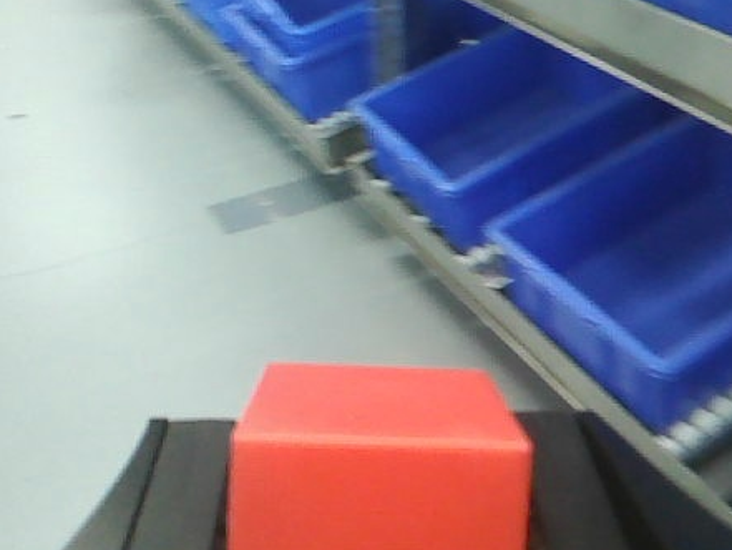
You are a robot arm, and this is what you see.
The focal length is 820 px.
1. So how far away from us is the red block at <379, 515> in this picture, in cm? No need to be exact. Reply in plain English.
The red block at <379, 515> sits 9 cm from the camera.
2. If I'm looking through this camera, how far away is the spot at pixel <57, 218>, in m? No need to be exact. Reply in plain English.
The estimated depth of the spot at pixel <57, 218> from the camera is 1.88 m.
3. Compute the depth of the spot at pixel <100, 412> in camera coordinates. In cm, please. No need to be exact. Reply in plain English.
The spot at pixel <100, 412> lies at roughly 140 cm from the camera.
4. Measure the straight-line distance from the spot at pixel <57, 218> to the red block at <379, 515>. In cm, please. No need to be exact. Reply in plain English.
The Euclidean distance from the spot at pixel <57, 218> to the red block at <379, 515> measures 193 cm.
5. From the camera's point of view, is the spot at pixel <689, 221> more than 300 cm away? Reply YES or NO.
NO
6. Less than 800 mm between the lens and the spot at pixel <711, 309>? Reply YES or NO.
NO
